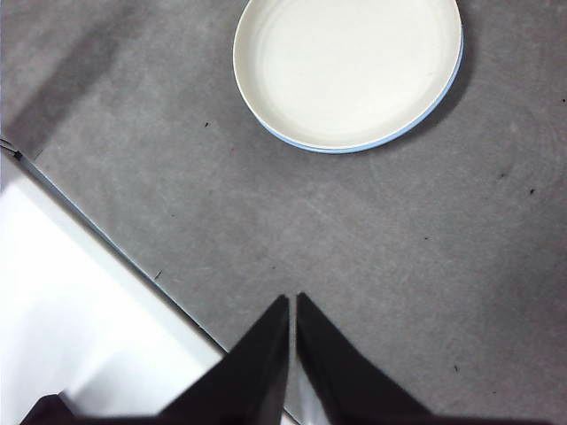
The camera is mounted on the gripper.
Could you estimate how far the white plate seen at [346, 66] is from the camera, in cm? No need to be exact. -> 37
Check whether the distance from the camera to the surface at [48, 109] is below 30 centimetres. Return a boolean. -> False
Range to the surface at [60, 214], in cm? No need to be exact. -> 43
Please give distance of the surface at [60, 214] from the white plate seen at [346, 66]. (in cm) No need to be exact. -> 33
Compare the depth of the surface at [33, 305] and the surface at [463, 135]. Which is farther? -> surface at [33, 305]
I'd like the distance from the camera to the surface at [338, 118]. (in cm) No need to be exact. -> 36
